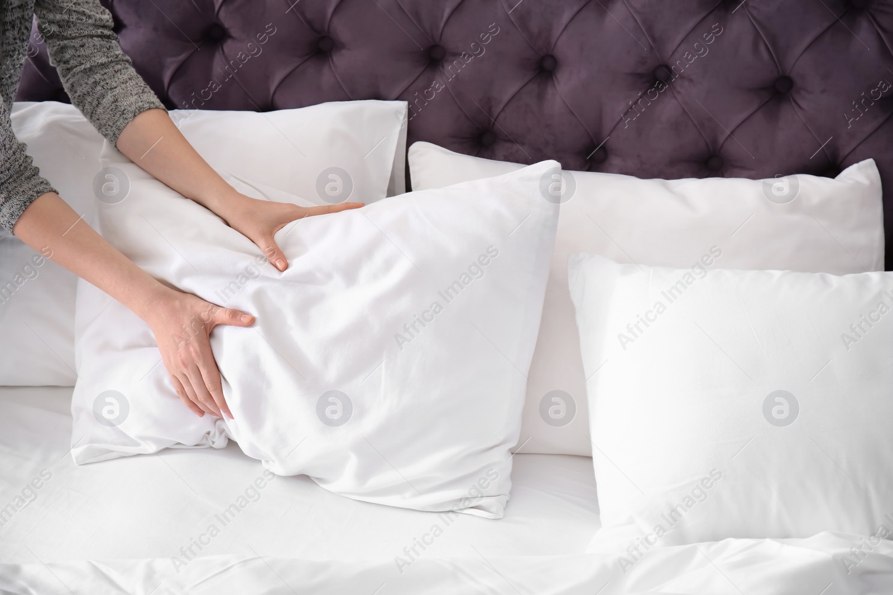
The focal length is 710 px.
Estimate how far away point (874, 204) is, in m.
1.08
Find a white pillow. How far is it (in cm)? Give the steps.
Pixel: (336, 340)
Edge pixels: (78, 347), (536, 333)
Size in the image = √((536 - 78)² + (347 - 333)²) = 458 px
Physical size ≈ 62.0 cm
Distance = focal length × physical size / size in the image = 710 × 62.0 / 458 = 96.1 cm
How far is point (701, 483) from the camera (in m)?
0.87
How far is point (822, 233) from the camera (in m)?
1.06
